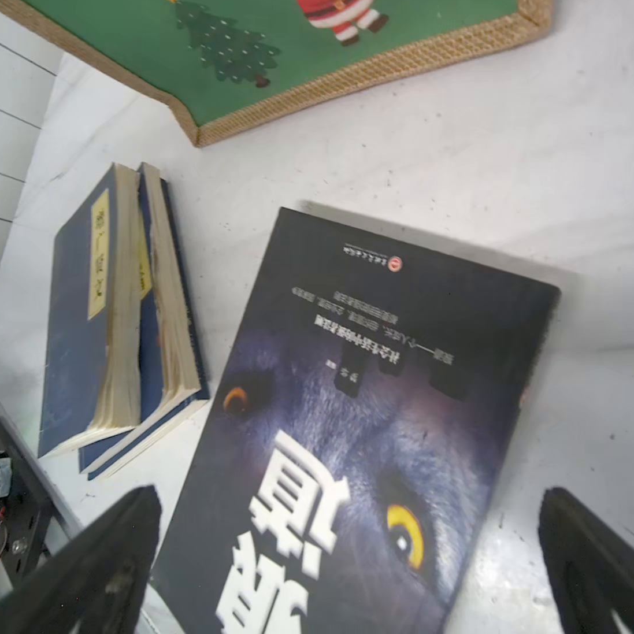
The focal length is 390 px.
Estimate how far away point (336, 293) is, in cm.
18.9
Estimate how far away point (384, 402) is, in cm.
16.4
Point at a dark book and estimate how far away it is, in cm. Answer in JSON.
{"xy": [334, 500], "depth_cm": 16.8}
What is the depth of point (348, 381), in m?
0.18
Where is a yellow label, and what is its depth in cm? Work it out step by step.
Position in the image: (99, 211)
Edges: (97, 313), (101, 194)
Size in the image = √((101 - 97)² + (313 - 194)²) = 119 px
Actual size ≈ 9.0 cm
Distance from the camera = focal length · actual size / size in the image = 390 · 9.0 / 119 = 29.5 cm
